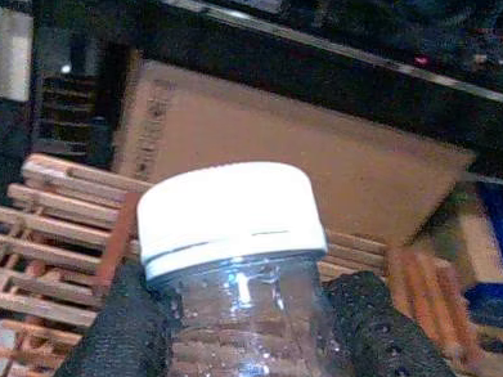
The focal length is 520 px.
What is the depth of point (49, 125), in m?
0.683
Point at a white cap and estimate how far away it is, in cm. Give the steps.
Pixel: (247, 209)
Edge pixels: (140, 229), (315, 203)
Size in pixels = sqrt((315 - 140)^2 + (229 - 203)^2) = 177 px
Actual size: about 2.9 cm
Depth = focal length * actual size / size in pixels = 520 * 2.9 / 177 = 8.5 cm
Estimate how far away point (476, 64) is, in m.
0.653
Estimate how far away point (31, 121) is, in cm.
66.9
